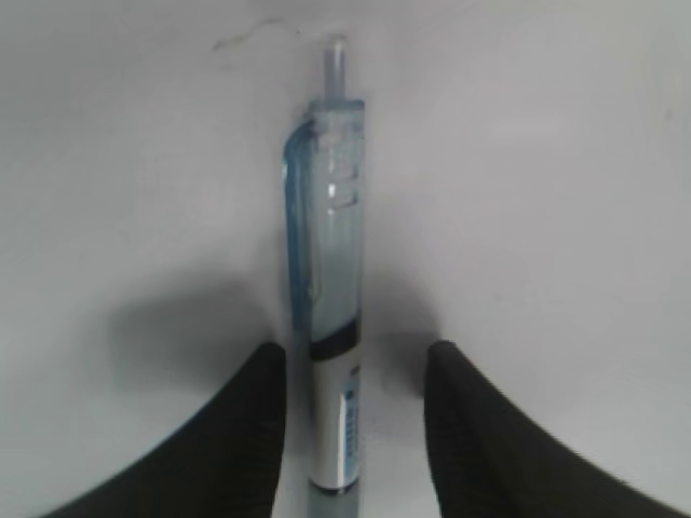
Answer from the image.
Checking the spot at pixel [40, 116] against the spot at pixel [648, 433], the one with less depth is the spot at pixel [40, 116].
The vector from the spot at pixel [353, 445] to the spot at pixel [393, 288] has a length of 3.6 cm.
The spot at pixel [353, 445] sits 11.7 cm from the camera.
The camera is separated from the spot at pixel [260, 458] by 9.3 cm.
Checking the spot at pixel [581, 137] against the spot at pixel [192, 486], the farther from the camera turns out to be the spot at pixel [581, 137].
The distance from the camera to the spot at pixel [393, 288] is 11.4 cm.
